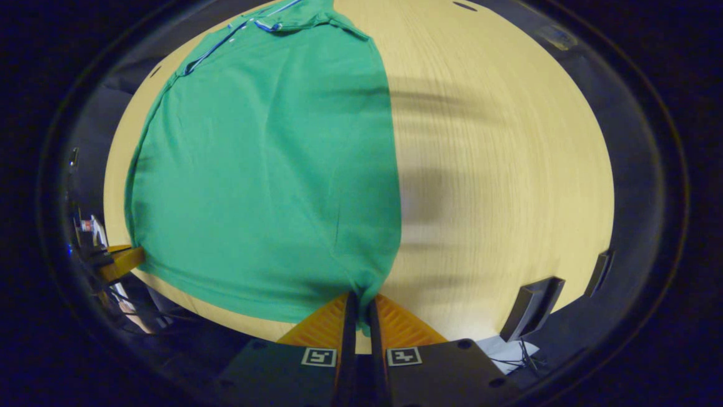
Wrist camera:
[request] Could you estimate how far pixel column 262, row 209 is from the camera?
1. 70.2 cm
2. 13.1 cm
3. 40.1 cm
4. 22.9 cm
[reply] 2. 13.1 cm
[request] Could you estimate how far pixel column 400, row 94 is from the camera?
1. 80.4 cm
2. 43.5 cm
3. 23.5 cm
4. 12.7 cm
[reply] 4. 12.7 cm
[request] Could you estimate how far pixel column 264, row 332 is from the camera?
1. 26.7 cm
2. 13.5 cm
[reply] 2. 13.5 cm
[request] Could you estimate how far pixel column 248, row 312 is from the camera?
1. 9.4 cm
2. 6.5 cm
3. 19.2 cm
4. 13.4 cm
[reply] 4. 13.4 cm
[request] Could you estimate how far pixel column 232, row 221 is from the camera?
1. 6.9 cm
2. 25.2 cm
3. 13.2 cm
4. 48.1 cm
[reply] 3. 13.2 cm
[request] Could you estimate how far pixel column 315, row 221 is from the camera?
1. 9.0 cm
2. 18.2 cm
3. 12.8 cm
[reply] 3. 12.8 cm
